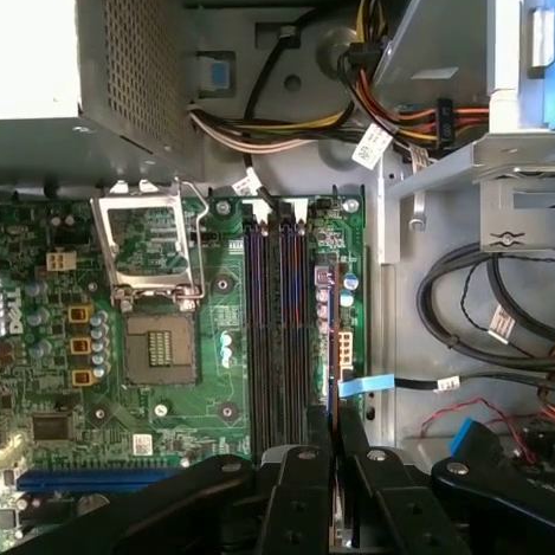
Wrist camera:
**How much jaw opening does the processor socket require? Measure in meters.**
0.040 m wide.

